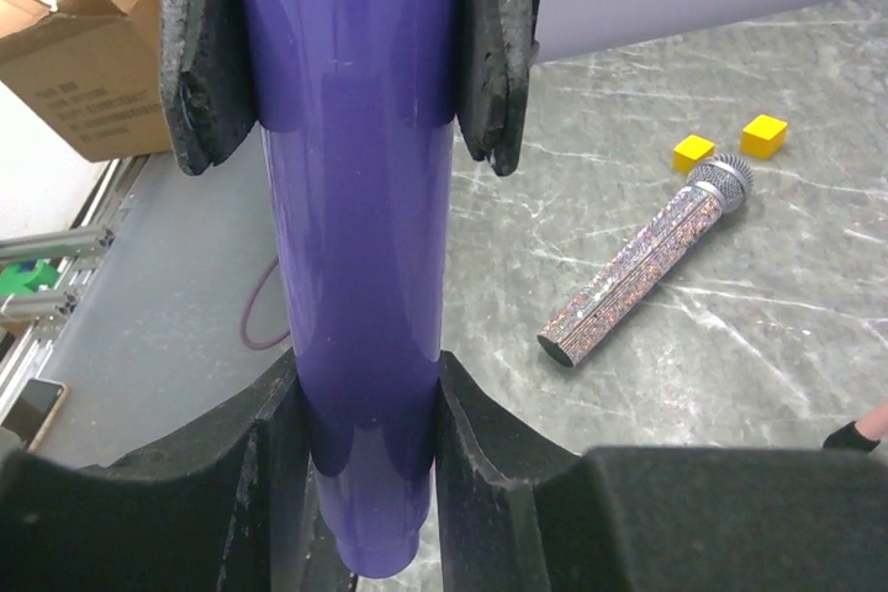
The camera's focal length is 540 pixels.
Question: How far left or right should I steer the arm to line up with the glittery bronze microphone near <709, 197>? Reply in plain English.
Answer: Maybe 26.5 cm to the right.

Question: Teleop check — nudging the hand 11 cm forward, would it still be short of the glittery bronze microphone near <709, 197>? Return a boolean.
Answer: True

